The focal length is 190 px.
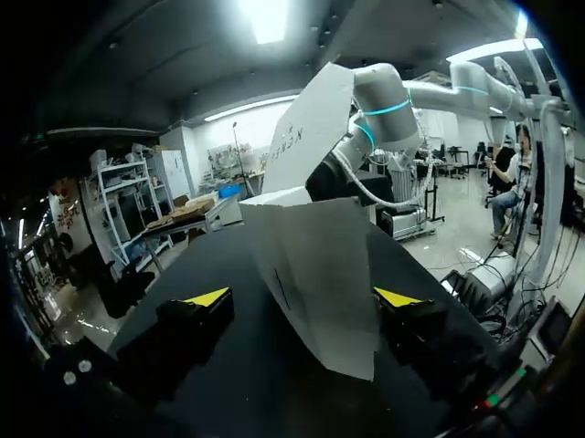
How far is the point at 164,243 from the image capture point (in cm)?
271.2

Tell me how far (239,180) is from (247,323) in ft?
14.144

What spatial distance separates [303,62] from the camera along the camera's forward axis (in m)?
3.209

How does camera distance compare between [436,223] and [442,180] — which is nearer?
[436,223]

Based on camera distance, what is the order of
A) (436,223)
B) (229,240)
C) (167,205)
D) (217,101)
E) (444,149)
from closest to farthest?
(229,240)
(436,223)
(167,205)
(217,101)
(444,149)

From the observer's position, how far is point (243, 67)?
113.62 inches

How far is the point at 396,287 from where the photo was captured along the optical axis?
29.2 centimetres

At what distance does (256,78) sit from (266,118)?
1.111 metres

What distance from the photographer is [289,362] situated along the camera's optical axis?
206 millimetres

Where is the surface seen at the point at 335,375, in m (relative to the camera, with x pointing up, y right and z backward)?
(-0.180, 0.042, -0.176)

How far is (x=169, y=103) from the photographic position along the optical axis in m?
3.035

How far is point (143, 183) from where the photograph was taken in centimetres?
249.1

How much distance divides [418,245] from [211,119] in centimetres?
507.9

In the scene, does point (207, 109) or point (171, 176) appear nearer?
point (171, 176)

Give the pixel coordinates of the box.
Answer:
(315, 265)

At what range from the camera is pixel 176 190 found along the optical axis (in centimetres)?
327.9

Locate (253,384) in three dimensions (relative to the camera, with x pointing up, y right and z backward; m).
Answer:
(-0.203, -0.060, -0.177)

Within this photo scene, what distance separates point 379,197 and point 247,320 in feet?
4.000
